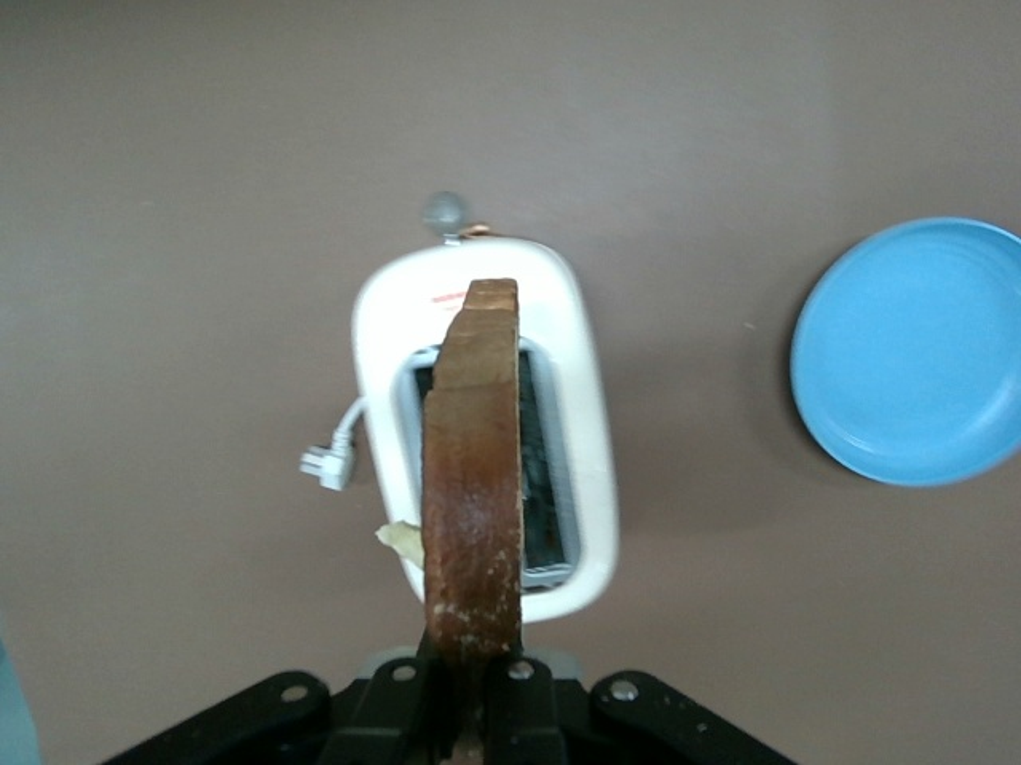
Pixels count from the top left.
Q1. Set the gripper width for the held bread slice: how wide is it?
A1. ~2.0 centimetres

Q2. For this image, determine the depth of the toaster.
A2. ~33.7 centimetres

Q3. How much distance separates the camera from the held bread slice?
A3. ~12.2 centimetres

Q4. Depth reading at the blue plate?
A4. ~47.0 centimetres

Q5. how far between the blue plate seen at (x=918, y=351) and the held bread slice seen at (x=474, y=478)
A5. ~47.2 centimetres

